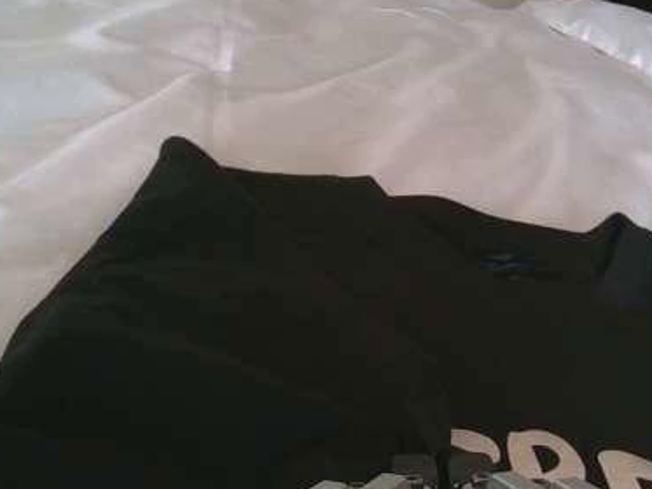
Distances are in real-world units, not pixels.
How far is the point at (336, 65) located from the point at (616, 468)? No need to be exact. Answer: 49 centimetres.
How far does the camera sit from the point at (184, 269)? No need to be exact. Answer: 28 centimetres.
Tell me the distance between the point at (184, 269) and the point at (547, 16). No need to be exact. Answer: 131 centimetres.
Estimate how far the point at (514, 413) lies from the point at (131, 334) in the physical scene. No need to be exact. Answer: 15 centimetres.
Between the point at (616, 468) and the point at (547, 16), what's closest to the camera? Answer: The point at (616, 468).
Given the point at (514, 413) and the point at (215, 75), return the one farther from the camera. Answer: The point at (215, 75).
